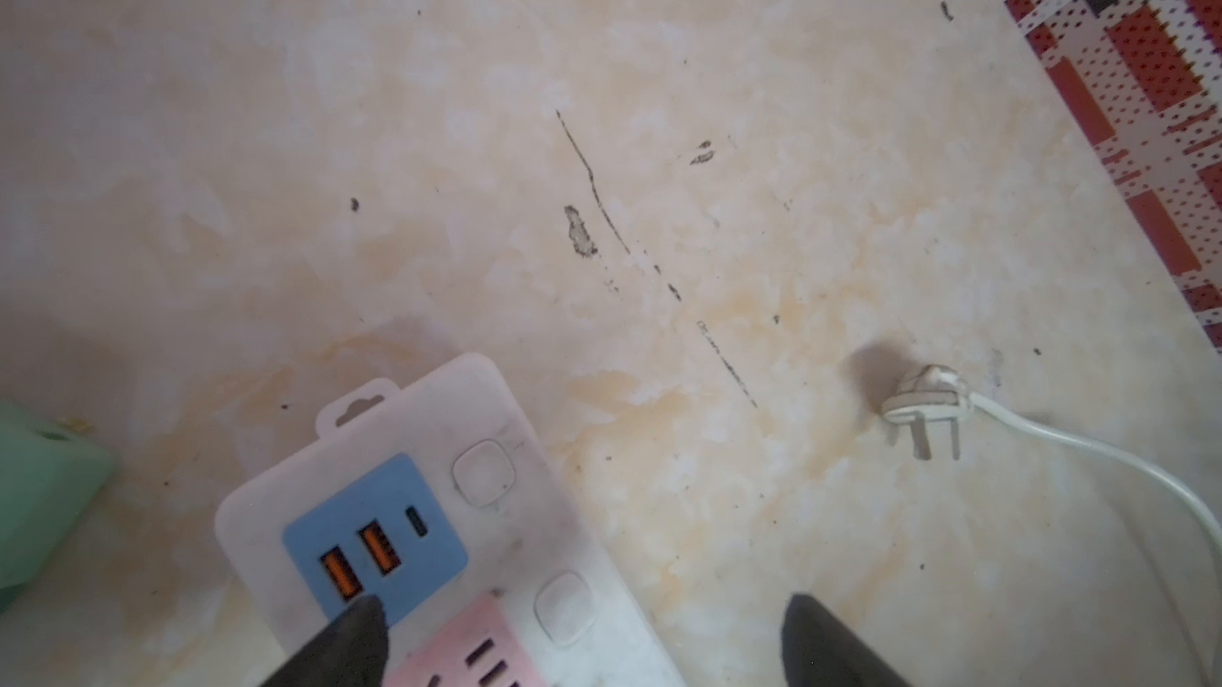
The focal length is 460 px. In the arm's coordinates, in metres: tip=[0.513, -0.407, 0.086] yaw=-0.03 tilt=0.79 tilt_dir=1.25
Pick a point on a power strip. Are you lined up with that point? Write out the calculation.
Power strip: at (423, 511)
Spot straight below the gripper: (543, 595)
Error right in the picture ~ -0.034 m
Error up in the picture ~ 0.022 m
Picture right, in the arm's axes = (cos(yaw), sin(yaw)) = (cos(-0.03), sin(-0.03)) = (1.000, -0.030)
Picture up, in the arm's axes = (-sin(yaw), cos(yaw)) = (0.030, 1.000)
Move = error right * picture right + error up * picture up = -0.034 * (1.000, -0.030) + 0.022 * (0.030, 1.000) = (-0.033, 0.023) m
Target = tip + move = (0.513, -0.407) + (-0.033, 0.023) = (0.480, -0.384) m
Length of the move = sqrt((-0.033)**2 + 0.023**2) = 0.040 m
Lined up (within 0.02 m)? 0.040 >= 0.02, so no
